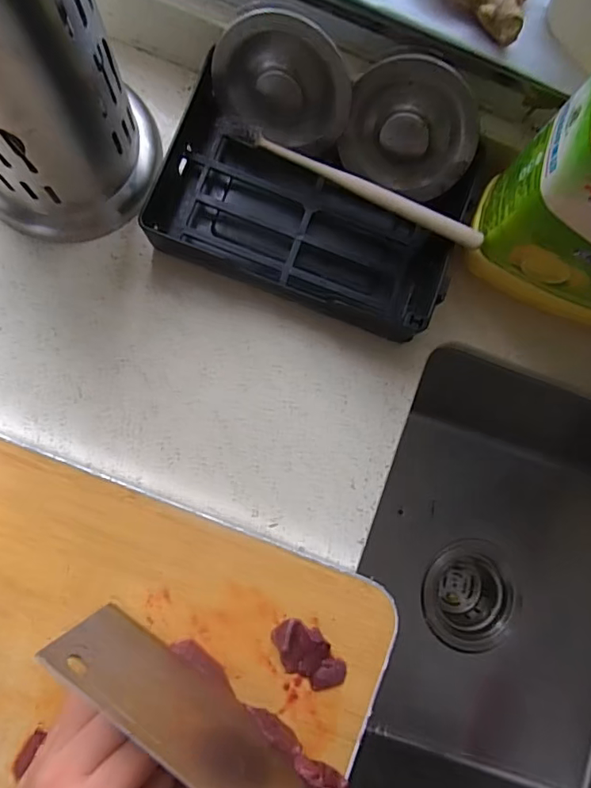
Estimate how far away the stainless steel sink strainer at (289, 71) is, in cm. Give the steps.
Edge pixels: (282, 8), (283, 146)
Actual size ≈ 8.2 cm
Size in the image = √((283 - 282)² + (146 - 8)²) = 138 px
Focal length ≈ 520 px
Distance = focal length · actual size / size in the image = 520 · 8.2 / 138 = 30.9 cm
